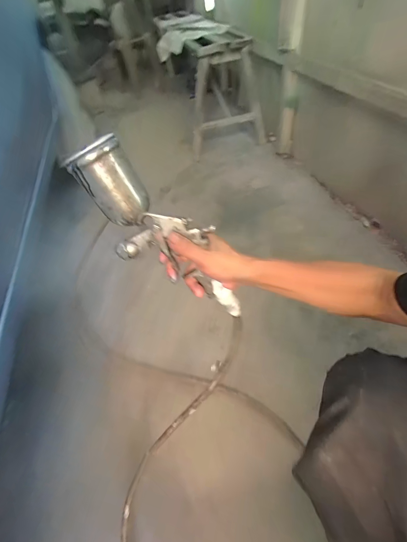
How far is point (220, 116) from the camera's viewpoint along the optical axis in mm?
1759

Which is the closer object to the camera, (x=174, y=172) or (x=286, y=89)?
(x=286, y=89)

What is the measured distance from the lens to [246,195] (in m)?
1.40

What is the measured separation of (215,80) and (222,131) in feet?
1.99

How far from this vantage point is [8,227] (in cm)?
67.5

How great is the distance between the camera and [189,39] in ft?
4.28

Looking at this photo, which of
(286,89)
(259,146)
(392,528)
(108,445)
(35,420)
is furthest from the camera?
(259,146)

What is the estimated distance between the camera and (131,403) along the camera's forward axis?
0.73 m

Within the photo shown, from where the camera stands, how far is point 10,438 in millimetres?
711

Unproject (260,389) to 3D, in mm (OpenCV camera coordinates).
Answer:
(157, 327, 746)

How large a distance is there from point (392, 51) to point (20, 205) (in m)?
0.96

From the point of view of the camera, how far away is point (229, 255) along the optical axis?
1.305ft

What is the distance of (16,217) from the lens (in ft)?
2.21

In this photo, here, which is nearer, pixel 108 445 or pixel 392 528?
pixel 392 528

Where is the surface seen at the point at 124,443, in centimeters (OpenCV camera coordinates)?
(-19.5, 42.7, 66.8)

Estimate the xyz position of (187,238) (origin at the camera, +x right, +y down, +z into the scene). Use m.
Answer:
(-0.022, -0.047, 0.387)

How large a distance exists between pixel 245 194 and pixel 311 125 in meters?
0.41

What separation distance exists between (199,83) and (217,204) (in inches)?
31.40

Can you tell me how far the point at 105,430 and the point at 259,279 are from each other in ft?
1.94

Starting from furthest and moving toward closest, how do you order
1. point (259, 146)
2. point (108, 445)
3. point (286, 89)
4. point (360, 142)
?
point (259, 146)
point (286, 89)
point (360, 142)
point (108, 445)

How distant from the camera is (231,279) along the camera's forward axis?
409mm

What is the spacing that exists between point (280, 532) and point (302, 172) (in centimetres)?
147.4

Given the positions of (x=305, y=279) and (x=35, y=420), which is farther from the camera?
(x=35, y=420)
